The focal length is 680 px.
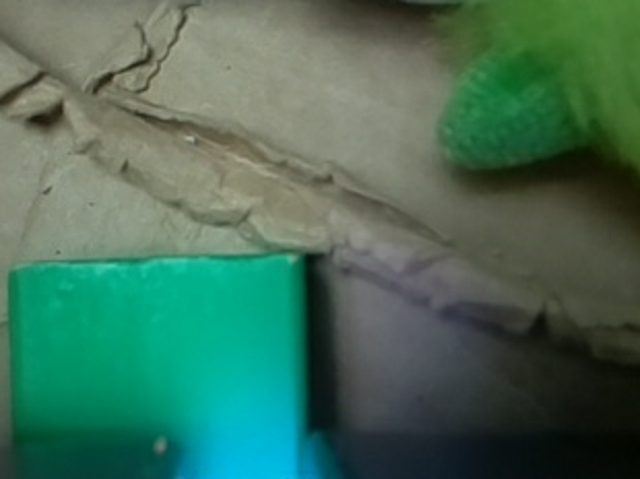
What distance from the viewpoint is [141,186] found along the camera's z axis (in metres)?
0.081

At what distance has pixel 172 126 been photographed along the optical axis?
8.1 cm

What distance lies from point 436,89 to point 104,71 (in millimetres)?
42

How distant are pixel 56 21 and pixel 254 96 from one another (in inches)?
1.11

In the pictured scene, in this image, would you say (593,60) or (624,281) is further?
(624,281)

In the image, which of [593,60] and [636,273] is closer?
[593,60]

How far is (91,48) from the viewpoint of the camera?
86mm

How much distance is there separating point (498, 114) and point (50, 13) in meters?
0.058

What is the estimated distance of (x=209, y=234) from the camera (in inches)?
3.17

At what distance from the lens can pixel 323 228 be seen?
0.078m

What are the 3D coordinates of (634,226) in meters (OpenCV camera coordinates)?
(0.038, -0.002, 0.086)

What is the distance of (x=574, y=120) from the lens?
70mm

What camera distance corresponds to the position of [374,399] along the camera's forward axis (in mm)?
82

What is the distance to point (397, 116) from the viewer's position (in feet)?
0.285

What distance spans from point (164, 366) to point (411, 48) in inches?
1.94

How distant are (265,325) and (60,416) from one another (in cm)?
2.4

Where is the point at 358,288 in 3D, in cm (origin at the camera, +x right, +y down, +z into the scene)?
(0.5, 0.6, 8.3)

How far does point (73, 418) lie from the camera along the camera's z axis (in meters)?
0.070

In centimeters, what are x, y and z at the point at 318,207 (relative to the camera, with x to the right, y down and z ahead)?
(0.0, -0.4, 7.9)
